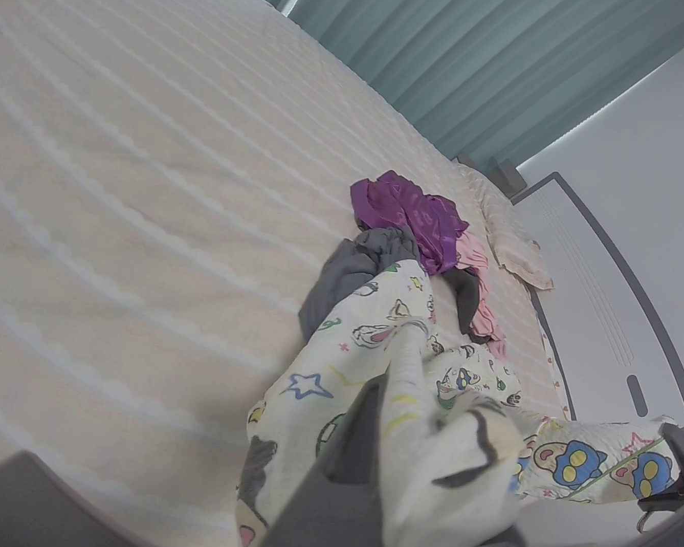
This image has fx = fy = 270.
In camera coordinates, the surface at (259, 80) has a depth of 49.2 cm.
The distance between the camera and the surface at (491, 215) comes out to 99.7 cm.
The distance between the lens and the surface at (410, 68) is 118.2 cm.
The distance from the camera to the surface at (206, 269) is 27.4 cm.
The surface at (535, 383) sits 65.2 cm from the camera.
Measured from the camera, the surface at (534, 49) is 89.5 cm away.
